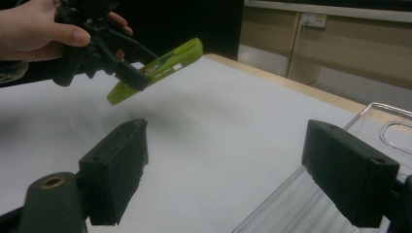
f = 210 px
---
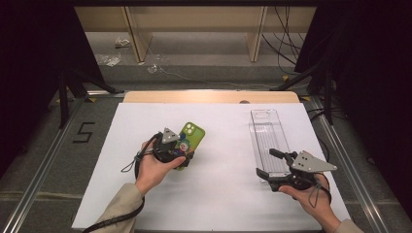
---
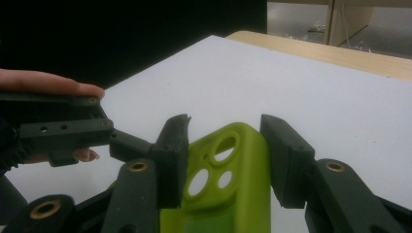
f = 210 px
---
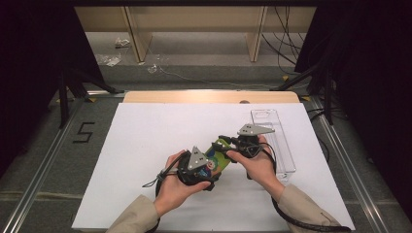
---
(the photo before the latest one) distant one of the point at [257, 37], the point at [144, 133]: The point at [257, 37].
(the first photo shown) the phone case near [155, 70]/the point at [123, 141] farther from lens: The phone case near [155, 70].
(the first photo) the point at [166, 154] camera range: 286 mm.
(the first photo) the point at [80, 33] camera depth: 228 mm.
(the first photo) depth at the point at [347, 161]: 73 mm.
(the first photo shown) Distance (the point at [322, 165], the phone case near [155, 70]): 247 mm.
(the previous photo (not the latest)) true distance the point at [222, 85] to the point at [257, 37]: 240 mm.
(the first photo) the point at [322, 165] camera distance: 85 mm.
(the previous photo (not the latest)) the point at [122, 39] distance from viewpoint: 851 mm.
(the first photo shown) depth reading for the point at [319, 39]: 1525 mm.
